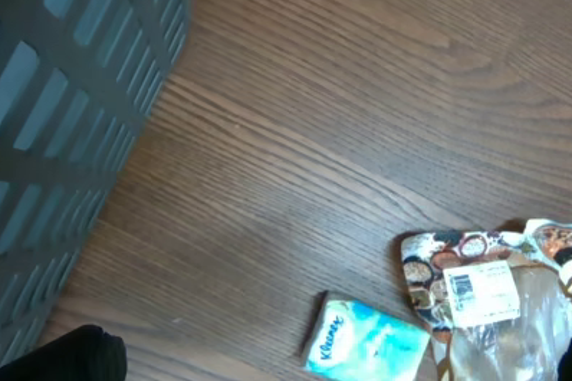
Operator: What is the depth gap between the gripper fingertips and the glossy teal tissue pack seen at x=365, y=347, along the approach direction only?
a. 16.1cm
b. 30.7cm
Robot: a. 16.1cm
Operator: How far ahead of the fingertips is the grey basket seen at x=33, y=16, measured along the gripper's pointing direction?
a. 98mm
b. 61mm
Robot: b. 61mm
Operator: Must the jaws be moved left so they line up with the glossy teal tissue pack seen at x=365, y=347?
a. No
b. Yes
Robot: a. No
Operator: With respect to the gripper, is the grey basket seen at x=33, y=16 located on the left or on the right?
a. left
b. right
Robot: a. left
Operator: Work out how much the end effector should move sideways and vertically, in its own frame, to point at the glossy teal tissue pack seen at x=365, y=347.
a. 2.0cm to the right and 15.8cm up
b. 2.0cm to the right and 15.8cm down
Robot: b. 2.0cm to the right and 15.8cm down
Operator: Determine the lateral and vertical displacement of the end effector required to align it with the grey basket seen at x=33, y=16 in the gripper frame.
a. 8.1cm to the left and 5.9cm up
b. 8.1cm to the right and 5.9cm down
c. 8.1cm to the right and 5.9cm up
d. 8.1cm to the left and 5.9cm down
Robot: a. 8.1cm to the left and 5.9cm up
